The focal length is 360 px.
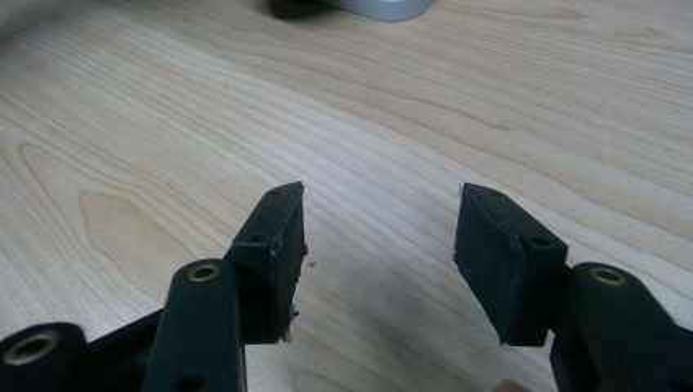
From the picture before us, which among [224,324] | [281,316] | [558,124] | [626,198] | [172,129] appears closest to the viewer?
[224,324]

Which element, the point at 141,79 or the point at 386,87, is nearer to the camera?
the point at 386,87

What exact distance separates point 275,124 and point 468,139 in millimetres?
89

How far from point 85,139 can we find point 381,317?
0.560 feet

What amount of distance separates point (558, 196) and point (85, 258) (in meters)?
0.19

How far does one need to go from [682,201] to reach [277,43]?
20.2 centimetres

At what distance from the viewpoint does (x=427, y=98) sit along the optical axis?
17.0cm

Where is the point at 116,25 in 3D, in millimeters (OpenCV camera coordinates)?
(-151, -112, 232)

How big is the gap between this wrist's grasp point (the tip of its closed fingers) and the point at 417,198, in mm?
36

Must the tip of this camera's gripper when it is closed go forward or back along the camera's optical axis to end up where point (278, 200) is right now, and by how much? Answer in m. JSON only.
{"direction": "back", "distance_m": 0.021}

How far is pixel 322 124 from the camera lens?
0.17m

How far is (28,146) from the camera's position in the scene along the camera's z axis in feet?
0.59

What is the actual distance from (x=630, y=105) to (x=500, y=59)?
6.0 cm

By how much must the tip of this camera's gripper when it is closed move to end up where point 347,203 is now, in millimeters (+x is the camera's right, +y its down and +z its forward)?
(-8, -3, 32)

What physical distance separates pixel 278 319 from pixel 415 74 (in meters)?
0.15

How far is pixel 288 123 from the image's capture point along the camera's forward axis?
171 millimetres

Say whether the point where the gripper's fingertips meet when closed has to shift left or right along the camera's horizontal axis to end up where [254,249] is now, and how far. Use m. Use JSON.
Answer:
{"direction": "left", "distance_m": 0.027}

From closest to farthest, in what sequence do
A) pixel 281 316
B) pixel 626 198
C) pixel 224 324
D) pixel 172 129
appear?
pixel 224 324, pixel 281 316, pixel 626 198, pixel 172 129

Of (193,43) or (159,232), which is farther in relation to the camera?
(193,43)

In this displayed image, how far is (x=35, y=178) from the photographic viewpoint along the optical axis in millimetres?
169

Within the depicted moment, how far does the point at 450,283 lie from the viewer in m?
0.12

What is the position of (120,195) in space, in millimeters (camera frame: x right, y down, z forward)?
(-101, 0, 158)

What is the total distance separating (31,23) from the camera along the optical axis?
24.2 cm

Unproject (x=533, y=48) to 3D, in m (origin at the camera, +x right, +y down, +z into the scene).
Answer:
(0.097, -0.076, 0.182)

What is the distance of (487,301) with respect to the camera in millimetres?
82

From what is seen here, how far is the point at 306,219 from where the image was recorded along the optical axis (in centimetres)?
14.2
